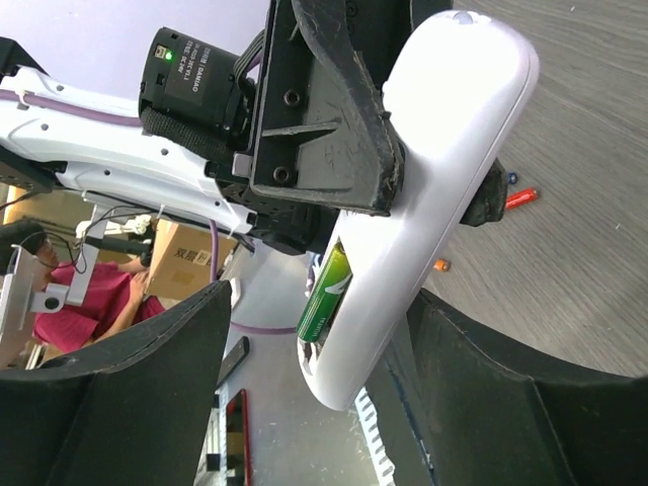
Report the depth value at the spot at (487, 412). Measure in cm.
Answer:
Around 7.3 centimetres
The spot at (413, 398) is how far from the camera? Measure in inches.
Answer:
Around 14.5 inches
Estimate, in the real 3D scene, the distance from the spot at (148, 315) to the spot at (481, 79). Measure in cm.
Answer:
Around 184.9 centimetres
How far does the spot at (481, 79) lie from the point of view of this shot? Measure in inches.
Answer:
Around 3.3 inches
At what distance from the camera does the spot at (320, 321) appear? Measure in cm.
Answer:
Around 15.0 centimetres
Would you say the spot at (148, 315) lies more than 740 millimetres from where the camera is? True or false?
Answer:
True
